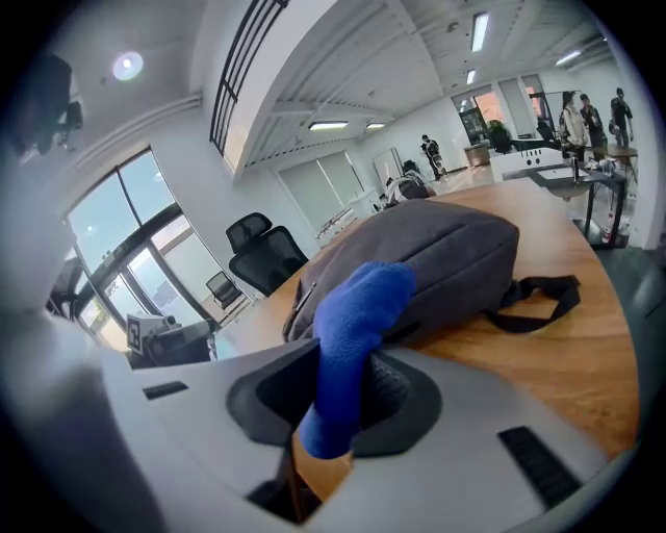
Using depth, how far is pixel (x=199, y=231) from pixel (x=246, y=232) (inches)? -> ~108.1 inches.
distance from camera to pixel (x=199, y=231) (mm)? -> ~2656 millimeters.
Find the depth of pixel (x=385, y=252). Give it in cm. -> ~20.8 centimeters.
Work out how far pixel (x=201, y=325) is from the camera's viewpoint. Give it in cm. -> ~20.0 centimeters.
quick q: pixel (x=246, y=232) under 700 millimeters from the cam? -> No.
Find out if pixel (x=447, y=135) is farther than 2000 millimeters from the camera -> Yes.
